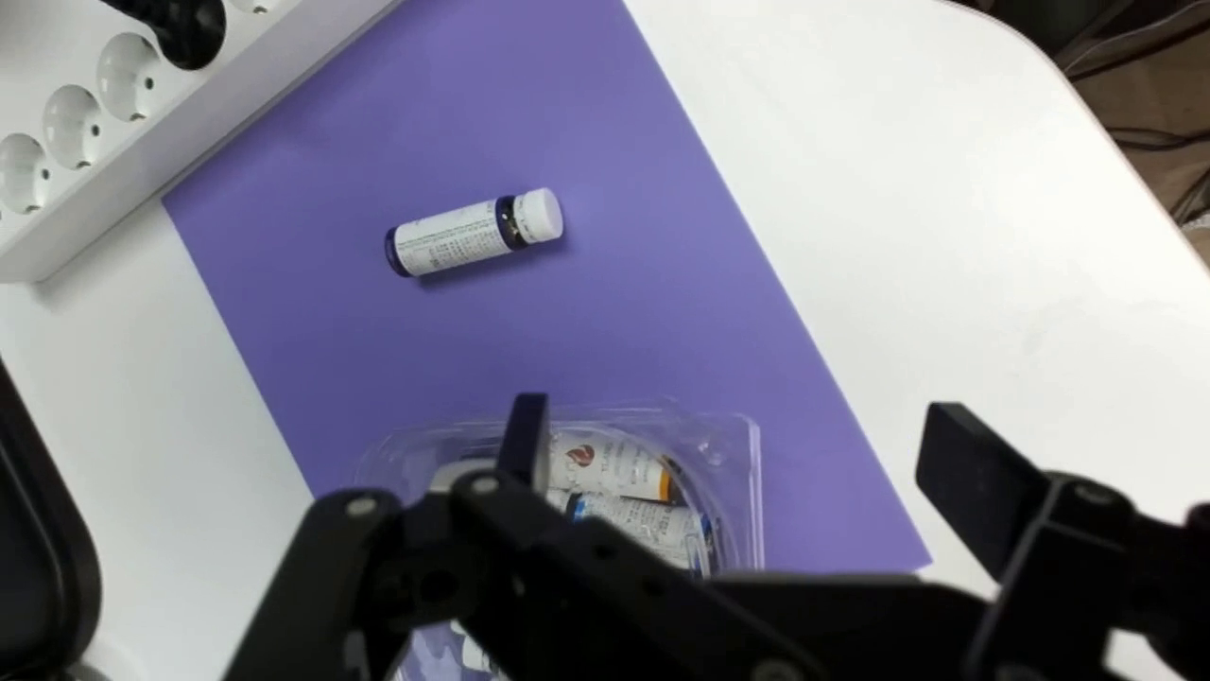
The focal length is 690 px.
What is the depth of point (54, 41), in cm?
38.0
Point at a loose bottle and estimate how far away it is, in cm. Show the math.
Location: (472, 232)
Opposite edges: (387, 257), (561, 210)
Size in pixels = √((561 - 387)² + (257 - 210)²) = 180 px
Physical size ≈ 8.1 cm
Distance = focal length × physical size / size in pixels = 690 × 8.1 / 180 = 31.1 cm
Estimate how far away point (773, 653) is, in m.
0.073
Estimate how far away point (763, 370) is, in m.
0.294
